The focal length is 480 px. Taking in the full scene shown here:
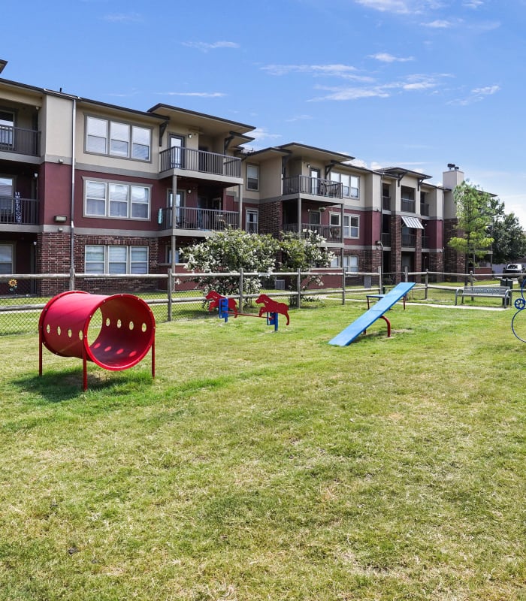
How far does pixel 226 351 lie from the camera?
8.13m

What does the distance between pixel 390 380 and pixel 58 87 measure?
811 inches

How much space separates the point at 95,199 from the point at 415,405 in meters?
20.1

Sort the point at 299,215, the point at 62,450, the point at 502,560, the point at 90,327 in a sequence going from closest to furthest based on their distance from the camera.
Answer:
1. the point at 502,560
2. the point at 62,450
3. the point at 90,327
4. the point at 299,215

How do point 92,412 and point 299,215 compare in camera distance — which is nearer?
point 92,412

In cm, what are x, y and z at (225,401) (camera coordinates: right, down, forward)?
(-41, 111, 523)

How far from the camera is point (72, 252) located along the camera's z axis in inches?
802

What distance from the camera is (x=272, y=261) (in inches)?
599

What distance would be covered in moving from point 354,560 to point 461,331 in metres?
8.64

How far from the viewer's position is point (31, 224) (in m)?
20.1

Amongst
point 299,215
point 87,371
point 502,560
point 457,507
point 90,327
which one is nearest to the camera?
point 502,560

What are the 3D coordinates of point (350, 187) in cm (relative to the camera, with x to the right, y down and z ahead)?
(632, -817, 3444)

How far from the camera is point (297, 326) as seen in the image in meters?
11.4

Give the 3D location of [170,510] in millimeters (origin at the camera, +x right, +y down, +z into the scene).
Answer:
(-585, 1336, 3033)

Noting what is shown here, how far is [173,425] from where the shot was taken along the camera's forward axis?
453cm

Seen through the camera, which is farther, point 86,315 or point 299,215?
point 299,215

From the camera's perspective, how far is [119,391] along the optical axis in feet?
18.5

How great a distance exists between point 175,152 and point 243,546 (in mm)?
22993

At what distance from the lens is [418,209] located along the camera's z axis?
39.6m

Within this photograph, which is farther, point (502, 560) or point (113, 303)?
point (113, 303)

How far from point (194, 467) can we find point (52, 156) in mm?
20007

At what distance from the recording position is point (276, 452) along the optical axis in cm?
391

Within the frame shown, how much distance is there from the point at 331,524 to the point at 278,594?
0.67 metres
